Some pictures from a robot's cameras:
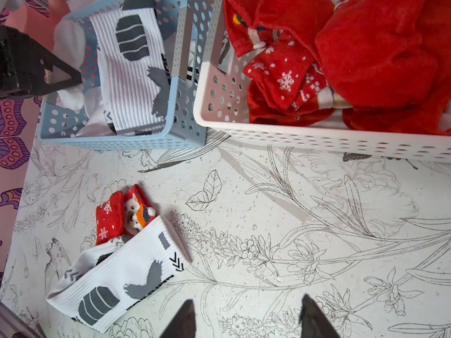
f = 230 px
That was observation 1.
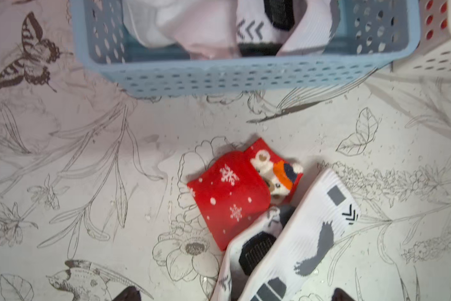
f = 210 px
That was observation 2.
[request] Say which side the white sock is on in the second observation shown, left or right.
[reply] Right.
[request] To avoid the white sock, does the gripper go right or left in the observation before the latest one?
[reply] Right.
